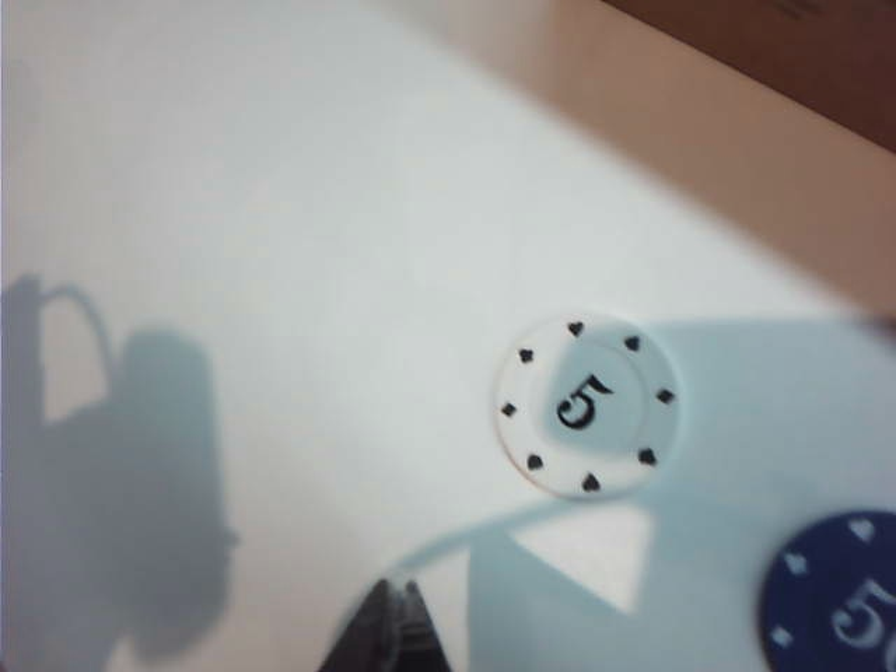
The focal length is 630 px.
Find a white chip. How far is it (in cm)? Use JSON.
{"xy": [585, 405], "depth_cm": 13.4}
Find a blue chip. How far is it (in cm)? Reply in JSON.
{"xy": [829, 594], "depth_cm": 10.9}
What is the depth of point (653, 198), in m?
0.138
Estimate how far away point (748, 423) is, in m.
0.122
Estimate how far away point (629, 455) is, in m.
0.129
